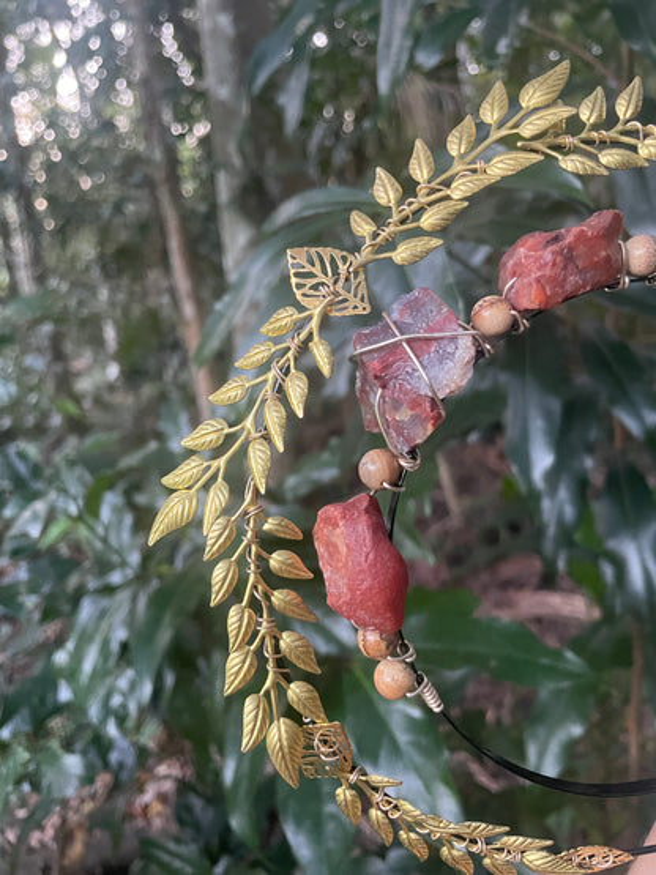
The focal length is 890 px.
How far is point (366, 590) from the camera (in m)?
0.169
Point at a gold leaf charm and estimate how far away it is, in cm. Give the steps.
Position in the image: (328, 281)
Edge pixels: (287, 256), (369, 306)
Apparent span = √((369 - 287)² + (306 - 256)²) = 96 px
Real span ≈ 1.9 cm
Distance from the camera = focal length · real span / apparent span = 890 · 1.9 / 96 = 17.6 cm
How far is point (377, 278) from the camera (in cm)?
21.8
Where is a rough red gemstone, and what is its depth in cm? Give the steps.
Position in the image: (404, 374)
Edge pixels: (390, 446), (436, 295)
Apparent span = √((436 - 390)² + (446 - 295)²) = 158 px
Real span ≈ 3.0 cm
Distance from the camera = focal length · real span / apparent span = 890 · 3.0 / 158 = 16.9 cm
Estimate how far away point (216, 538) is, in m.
0.171
